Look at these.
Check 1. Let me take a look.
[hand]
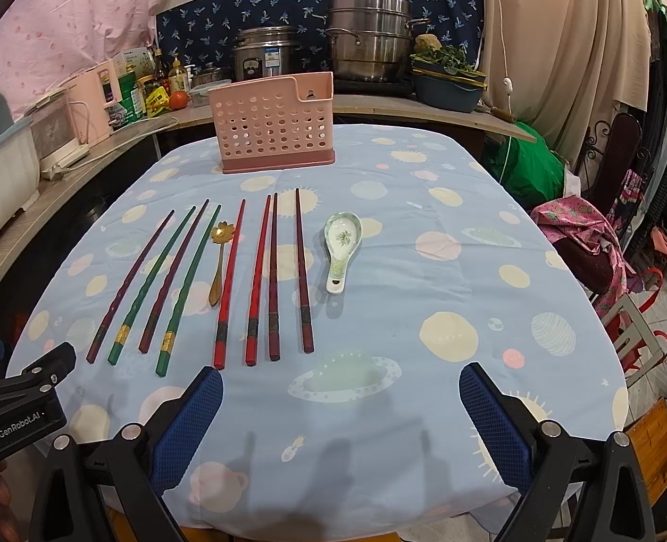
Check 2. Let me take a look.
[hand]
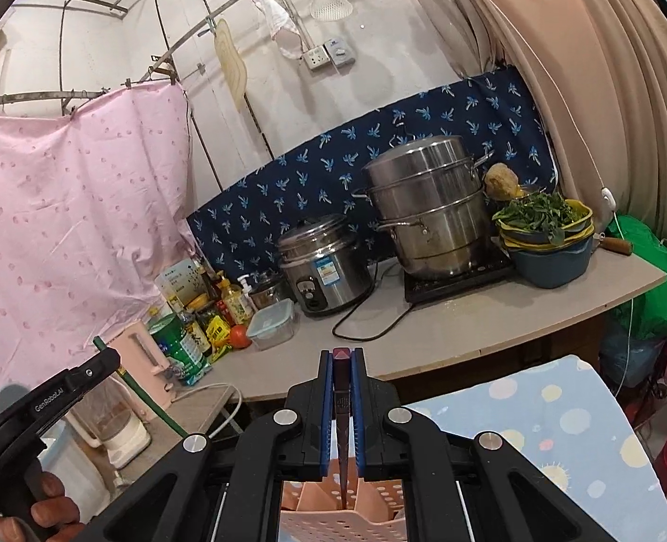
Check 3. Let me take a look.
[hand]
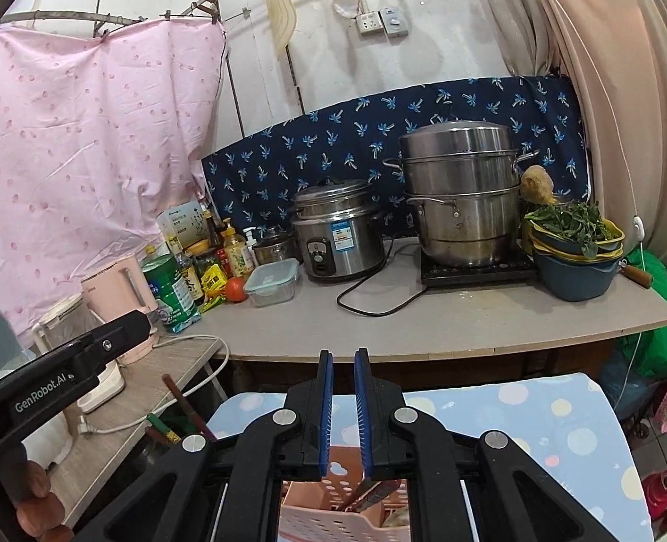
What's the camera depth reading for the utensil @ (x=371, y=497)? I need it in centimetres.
Approximately 13.2 centimeters
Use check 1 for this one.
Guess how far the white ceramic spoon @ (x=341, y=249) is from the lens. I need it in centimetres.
Approximately 27.8 centimeters
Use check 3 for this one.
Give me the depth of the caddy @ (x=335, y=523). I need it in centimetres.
Approximately 16.5 centimeters
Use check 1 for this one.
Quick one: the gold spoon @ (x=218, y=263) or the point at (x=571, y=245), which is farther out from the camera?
The point at (x=571, y=245)
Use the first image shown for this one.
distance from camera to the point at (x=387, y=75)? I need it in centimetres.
Approximately 78.2 centimeters
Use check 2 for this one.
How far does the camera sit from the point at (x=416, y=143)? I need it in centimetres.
Approximately 58.9 centimeters
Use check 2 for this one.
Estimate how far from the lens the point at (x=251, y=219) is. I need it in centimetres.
Approximately 113.1 centimeters
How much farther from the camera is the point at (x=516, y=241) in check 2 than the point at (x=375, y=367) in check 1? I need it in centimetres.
33.3 centimeters
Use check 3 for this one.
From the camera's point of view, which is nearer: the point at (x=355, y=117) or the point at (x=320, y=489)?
The point at (x=320, y=489)
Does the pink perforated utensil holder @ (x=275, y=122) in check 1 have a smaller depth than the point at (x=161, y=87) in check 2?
Yes
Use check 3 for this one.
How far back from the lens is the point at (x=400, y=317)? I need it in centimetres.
Approximately 58.6 centimeters
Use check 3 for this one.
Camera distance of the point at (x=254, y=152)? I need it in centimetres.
Approximately 103.3 centimeters
